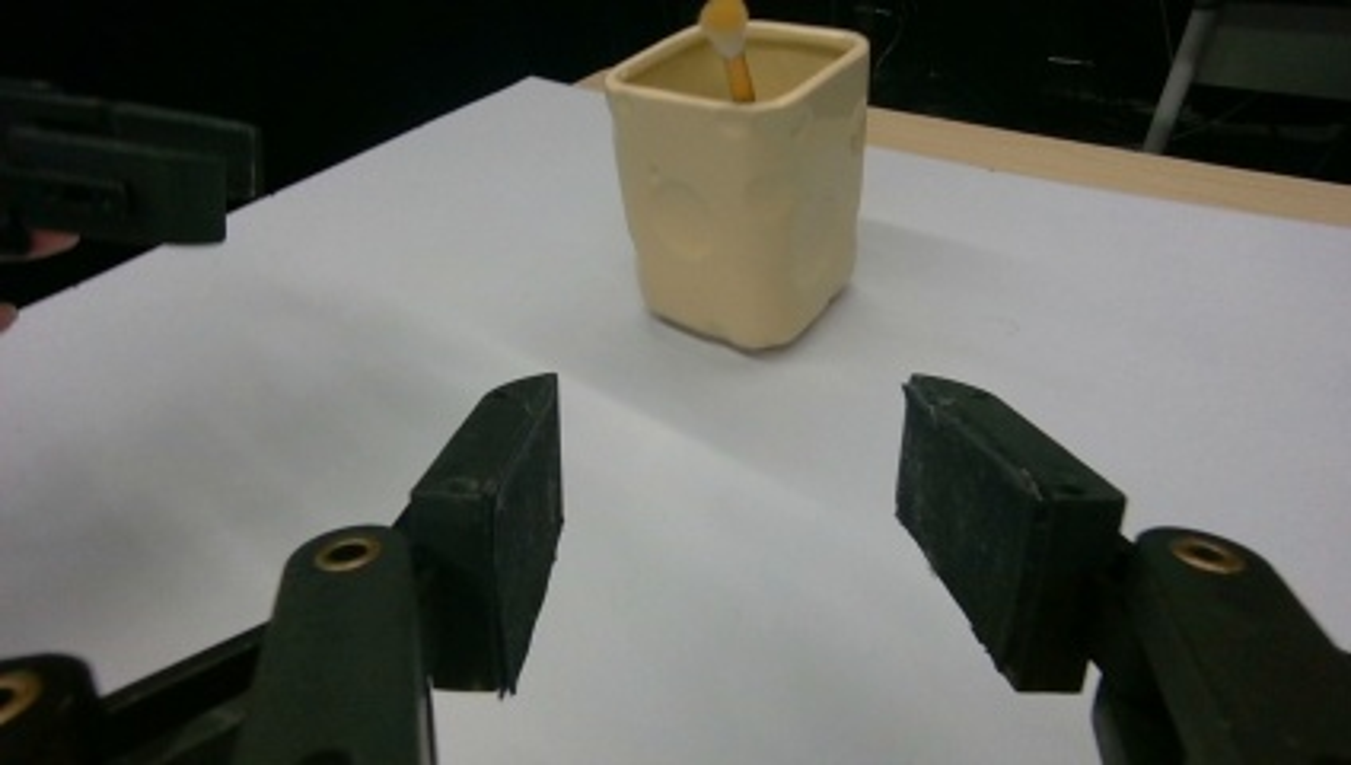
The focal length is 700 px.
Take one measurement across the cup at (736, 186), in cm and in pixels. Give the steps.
Physical size ≈ 9.4 cm
Edge pixels: (622, 186), (858, 186)
Size in pixels = 858 − 622 = 236 px
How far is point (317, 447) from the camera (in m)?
0.288
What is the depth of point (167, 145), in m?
0.211
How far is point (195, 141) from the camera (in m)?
0.215
